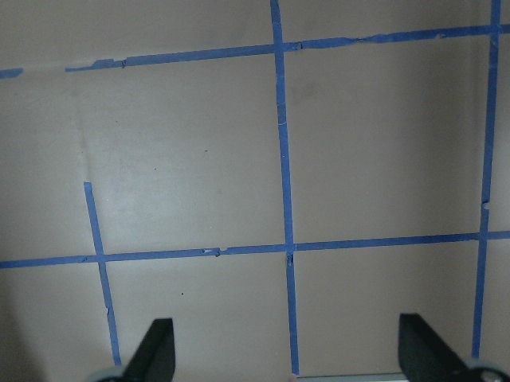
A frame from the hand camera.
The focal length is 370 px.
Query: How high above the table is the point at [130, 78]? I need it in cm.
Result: 0.0
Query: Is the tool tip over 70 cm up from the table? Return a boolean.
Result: False.
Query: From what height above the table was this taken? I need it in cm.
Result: 44.1
